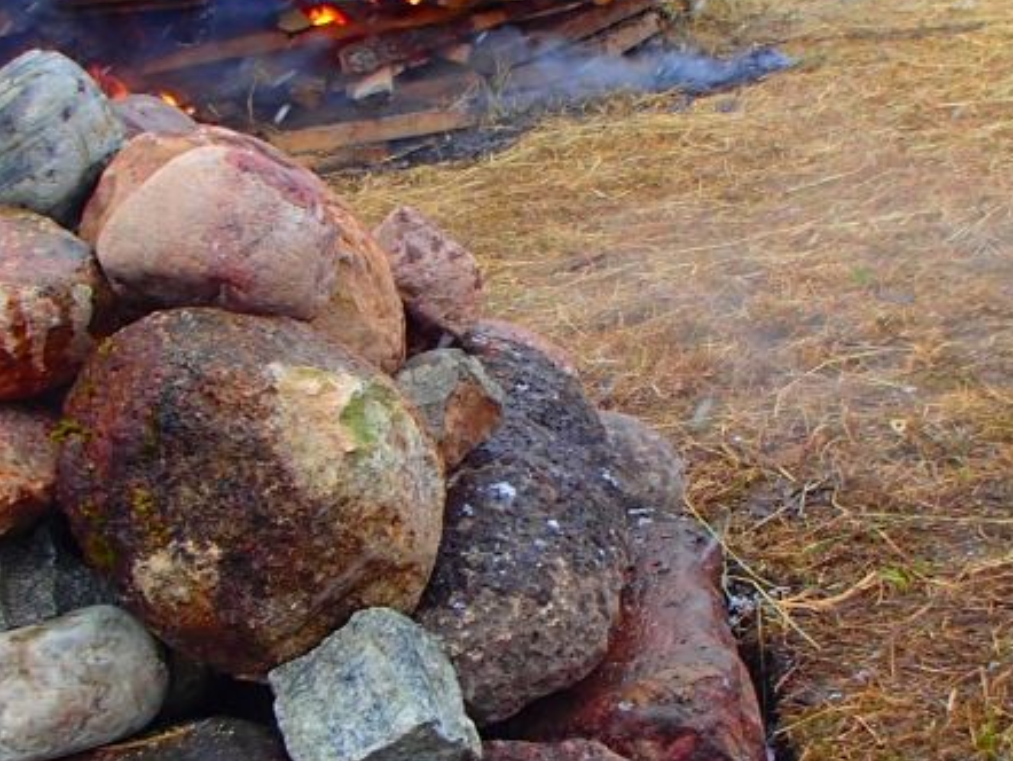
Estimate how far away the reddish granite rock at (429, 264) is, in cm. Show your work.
Edges: (405, 206), (457, 336)
True size ≈ 27.8 cm
Size in pixels = √((457 - 405)² + (336 - 206)²) = 140 px
Focal length ≈ 1560 px
Depth = focal length × true size / size in pixels = 1560 × 27.8 / 140 = 309.8 cm
